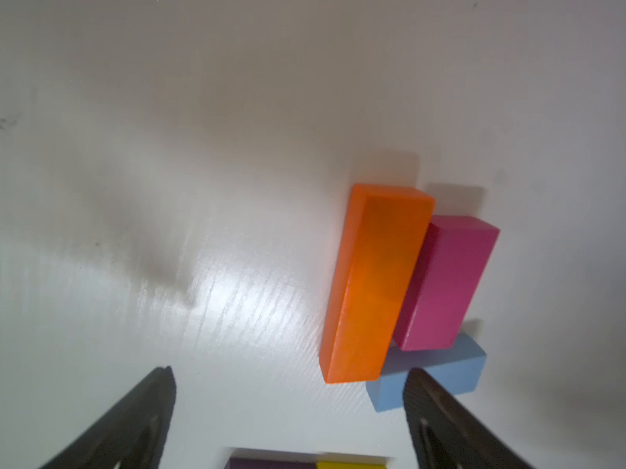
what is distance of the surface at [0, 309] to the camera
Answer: Approximately 90 millimetres
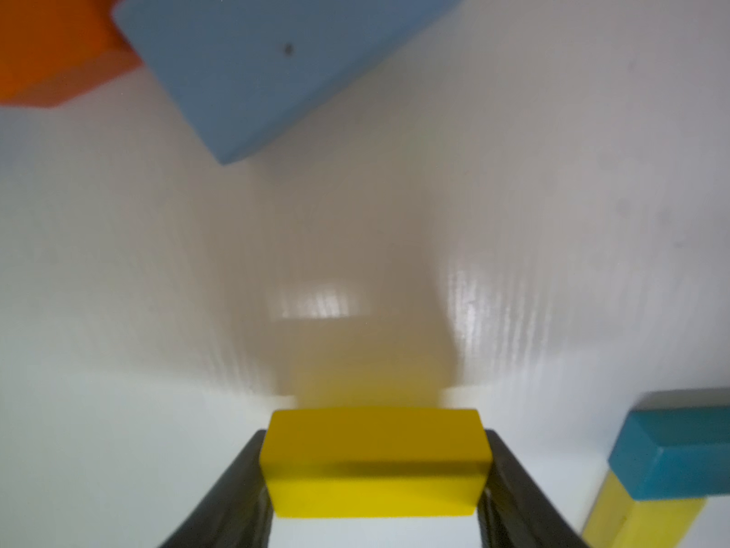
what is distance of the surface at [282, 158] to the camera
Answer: Approximately 75 millimetres
